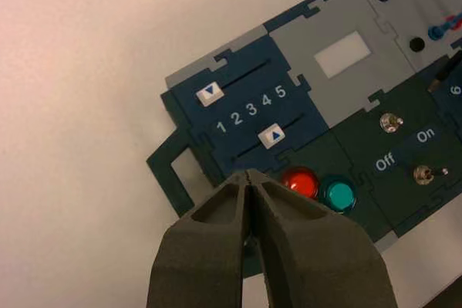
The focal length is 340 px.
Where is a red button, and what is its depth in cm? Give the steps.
Location: (299, 179)
Endpoints: (285, 172), (318, 187)
Apparent span = √((318 − 285)² + (187 − 172)²) = 36 px
Real span ≈ 2.9 cm
Distance from the camera = focal length × real span / apparent span = 340 × 2.9 / 36 = 27.4 cm
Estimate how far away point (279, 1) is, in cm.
38.9
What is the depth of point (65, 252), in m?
0.337
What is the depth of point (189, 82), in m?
0.280
